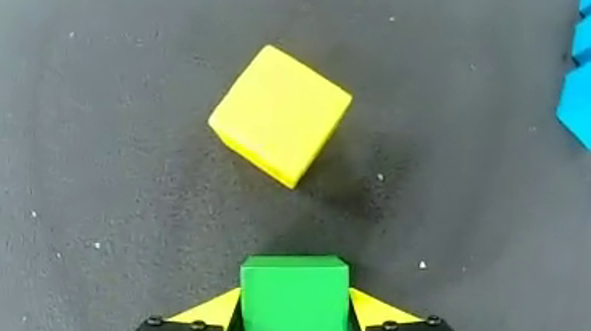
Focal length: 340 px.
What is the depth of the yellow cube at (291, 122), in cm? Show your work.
Actual size ≈ 3.1 cm
Edge pixels: (234, 85), (325, 145)
Size in the image = √((325 - 234)² + (145 - 85)²) = 109 px
Depth = focal length · actual size / size in the image = 340 · 3.1 / 109 = 9.7 cm
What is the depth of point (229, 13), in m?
0.128
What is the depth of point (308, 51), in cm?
12.6
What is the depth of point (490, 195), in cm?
12.2
